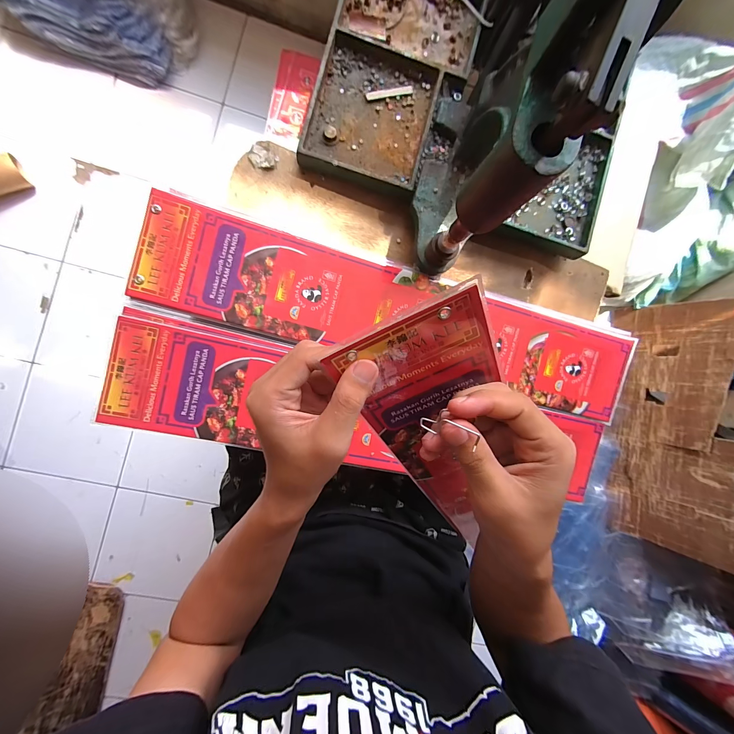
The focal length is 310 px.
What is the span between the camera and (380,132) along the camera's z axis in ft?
1.151

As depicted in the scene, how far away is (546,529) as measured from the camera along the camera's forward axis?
0.640 ft

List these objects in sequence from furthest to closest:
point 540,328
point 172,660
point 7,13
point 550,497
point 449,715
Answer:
point 7,13 → point 540,328 → point 172,660 → point 449,715 → point 550,497

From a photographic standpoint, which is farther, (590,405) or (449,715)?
(590,405)

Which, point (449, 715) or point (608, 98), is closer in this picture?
point (608, 98)

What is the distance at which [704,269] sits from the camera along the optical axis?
107.7 cm

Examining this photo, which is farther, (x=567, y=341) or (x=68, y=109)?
(x=68, y=109)

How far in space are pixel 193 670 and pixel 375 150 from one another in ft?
1.740

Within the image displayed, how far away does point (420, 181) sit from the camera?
1.106 feet

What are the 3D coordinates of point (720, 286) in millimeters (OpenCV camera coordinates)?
(1289, -293, 1123)

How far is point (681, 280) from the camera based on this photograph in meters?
1.104

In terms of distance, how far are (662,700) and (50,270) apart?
277.9cm

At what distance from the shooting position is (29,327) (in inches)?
38.30

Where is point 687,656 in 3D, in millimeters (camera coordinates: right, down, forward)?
(1132, 1022, 1089)

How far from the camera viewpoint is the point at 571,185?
15.00 inches

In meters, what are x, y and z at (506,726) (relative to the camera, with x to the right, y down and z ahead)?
(0.096, 0.248, 0.213)

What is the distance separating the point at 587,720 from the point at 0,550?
225.2 centimetres

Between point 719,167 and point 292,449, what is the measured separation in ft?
3.880

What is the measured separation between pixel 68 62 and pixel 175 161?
1.571 feet

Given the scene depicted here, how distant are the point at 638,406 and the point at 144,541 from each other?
1.798 metres

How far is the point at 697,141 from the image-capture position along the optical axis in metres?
0.764

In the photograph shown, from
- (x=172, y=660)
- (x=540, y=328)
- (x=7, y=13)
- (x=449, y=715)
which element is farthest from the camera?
(x=7, y=13)

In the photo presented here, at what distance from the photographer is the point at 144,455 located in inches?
39.95
